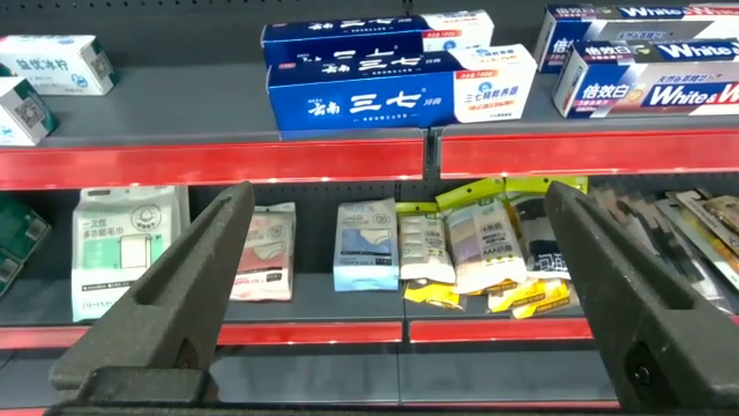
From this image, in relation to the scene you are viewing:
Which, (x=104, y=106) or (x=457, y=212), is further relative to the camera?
(x=457, y=212)

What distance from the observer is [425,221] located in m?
0.726

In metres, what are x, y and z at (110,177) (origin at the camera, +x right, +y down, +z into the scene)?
(-0.240, -0.028, 0.350)

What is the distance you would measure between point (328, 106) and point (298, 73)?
0.115 ft

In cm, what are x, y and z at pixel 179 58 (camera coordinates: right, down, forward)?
(-22.1, -17.6, 44.2)

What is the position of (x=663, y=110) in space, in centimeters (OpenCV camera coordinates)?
(26.9, -8.8, 34.0)

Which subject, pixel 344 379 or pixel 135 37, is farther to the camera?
pixel 344 379

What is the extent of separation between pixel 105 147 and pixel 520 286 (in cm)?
58.8

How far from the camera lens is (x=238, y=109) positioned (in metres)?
0.359

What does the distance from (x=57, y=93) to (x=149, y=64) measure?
9.6 cm

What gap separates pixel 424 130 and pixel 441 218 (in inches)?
17.13

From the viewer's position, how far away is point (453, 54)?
1.003ft

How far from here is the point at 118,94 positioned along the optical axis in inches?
15.37

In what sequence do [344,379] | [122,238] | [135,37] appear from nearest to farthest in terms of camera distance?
[135,37], [122,238], [344,379]

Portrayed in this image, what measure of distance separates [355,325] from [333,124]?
1.422 feet

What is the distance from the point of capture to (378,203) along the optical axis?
751mm

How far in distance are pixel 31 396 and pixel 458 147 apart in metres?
1.207

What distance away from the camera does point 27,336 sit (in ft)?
2.265

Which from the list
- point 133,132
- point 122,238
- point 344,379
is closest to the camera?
point 133,132

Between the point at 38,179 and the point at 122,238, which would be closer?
the point at 38,179

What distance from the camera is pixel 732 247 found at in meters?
0.794

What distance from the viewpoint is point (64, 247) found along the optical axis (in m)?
0.791

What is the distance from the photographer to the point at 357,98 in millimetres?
302
